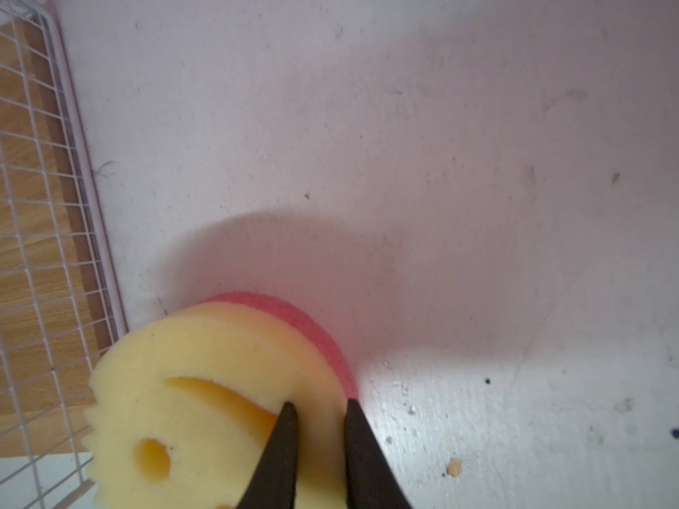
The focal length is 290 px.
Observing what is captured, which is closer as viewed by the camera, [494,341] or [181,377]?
[181,377]

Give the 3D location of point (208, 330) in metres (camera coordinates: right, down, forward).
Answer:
(-0.041, 0.022, 0.086)

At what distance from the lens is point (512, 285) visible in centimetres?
11.1

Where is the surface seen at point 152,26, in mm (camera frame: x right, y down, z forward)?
(-84, -96, 121)

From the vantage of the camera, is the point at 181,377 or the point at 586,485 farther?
the point at 586,485

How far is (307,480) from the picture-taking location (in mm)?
83

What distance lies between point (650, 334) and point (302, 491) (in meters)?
0.126

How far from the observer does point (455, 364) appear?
117 mm

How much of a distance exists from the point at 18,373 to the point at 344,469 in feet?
0.563

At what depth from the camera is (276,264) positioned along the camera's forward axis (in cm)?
12.3

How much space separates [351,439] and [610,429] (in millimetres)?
102

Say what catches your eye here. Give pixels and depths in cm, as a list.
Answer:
- yellow-faced smiley sponge (198, 375): 8.8 cm

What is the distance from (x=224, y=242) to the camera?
0.125 m

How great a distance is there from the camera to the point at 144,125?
0.411ft

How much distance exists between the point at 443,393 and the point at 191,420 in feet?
0.308

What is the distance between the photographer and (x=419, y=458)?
122 mm

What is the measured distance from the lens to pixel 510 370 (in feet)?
0.374
